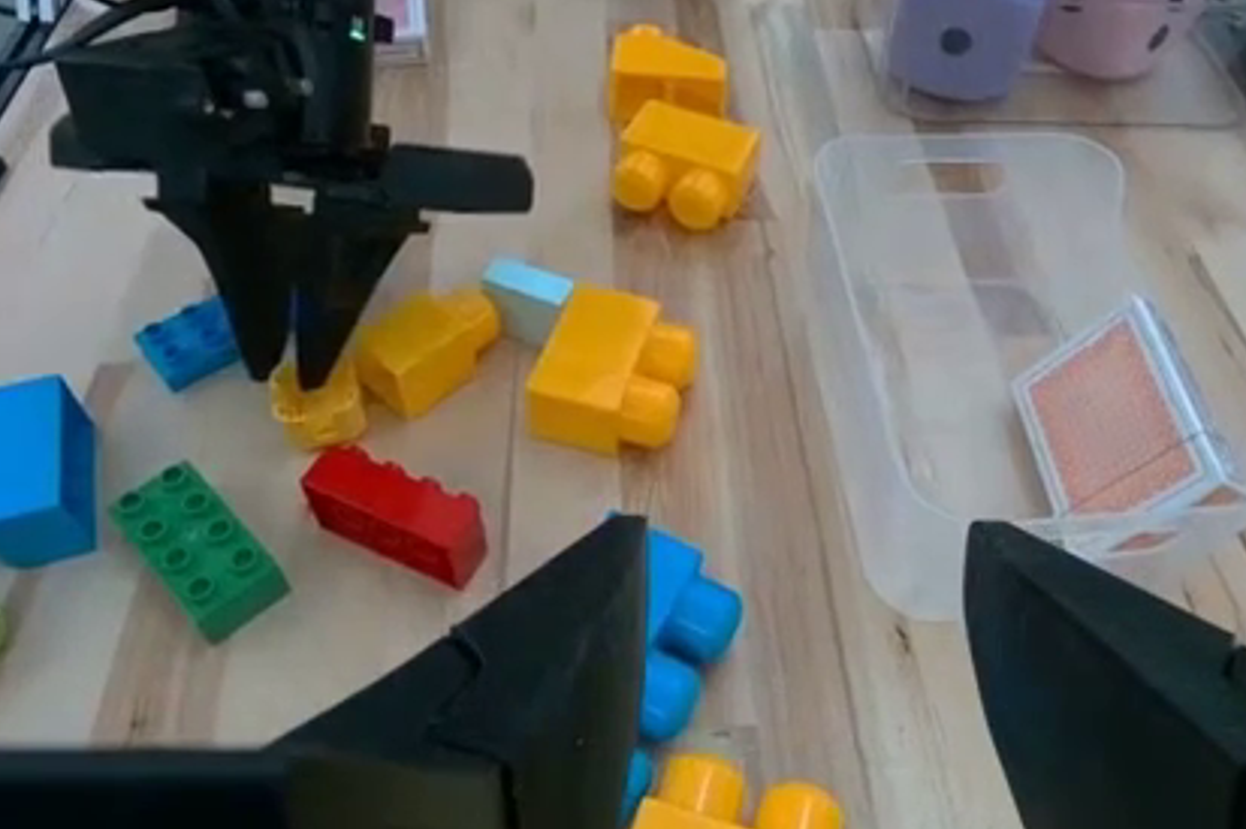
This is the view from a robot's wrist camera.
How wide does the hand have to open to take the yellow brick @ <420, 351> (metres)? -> 0.041 m
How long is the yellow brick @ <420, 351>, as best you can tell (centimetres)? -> 6.1 cm
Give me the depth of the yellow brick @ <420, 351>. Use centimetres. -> 39.7 cm
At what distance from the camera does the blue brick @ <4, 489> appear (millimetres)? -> 341 mm
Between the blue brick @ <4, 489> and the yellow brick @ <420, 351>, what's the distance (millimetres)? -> 150 mm
